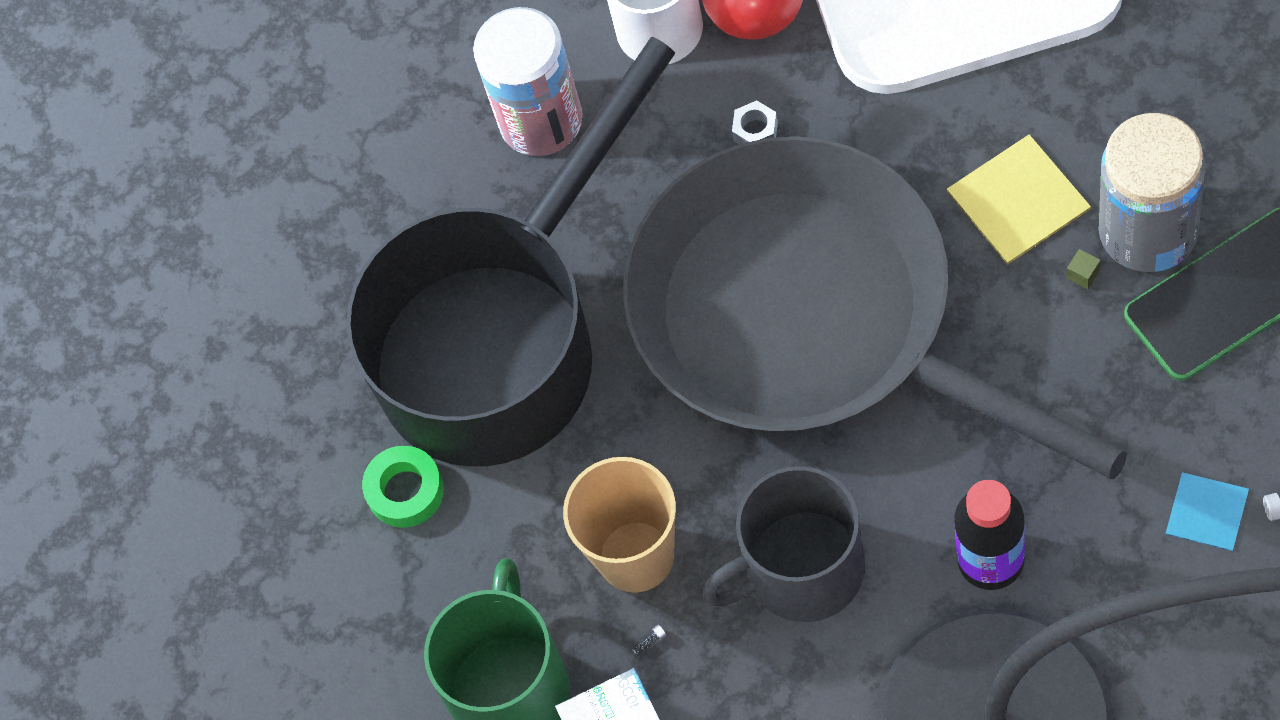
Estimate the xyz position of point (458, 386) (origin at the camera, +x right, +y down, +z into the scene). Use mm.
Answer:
(-136, 20, 2235)

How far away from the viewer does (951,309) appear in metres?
2.216

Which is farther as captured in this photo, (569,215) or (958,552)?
(569,215)

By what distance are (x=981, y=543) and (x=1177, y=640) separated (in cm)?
16.5

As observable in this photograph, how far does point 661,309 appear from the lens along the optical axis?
223.5cm

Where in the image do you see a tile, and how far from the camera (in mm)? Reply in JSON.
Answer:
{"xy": [1018, 199], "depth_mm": 2241}

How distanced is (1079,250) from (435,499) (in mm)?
510

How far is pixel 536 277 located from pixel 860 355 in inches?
10.06

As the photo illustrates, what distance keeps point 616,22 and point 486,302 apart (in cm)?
24.1

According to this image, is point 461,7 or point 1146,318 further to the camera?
point 461,7

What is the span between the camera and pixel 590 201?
228.9cm

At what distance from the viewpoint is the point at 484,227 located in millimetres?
2212

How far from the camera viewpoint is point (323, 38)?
7.802ft

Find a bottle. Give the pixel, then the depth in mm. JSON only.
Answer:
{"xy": [990, 536], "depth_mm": 2042}

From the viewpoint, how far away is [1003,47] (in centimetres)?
229.6

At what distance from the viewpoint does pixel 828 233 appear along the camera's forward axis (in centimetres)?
224.9

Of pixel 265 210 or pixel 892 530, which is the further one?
pixel 265 210

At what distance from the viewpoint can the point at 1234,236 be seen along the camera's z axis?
7.227 ft

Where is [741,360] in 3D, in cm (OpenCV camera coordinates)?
(7.5, 0.0, 221.5)
